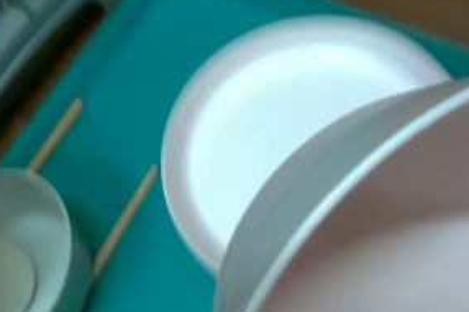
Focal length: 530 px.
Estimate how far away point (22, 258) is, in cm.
32.2
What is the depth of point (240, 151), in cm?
34.9
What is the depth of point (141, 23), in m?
0.42
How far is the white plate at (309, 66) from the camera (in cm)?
34.0
